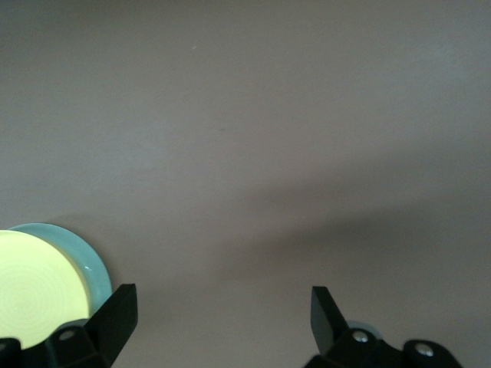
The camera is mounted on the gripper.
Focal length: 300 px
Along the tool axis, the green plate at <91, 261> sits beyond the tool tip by 18.3 centimetres.
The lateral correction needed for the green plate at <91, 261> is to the left.
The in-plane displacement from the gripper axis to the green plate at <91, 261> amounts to 17.2 centimetres to the left and 5.3 centimetres down.
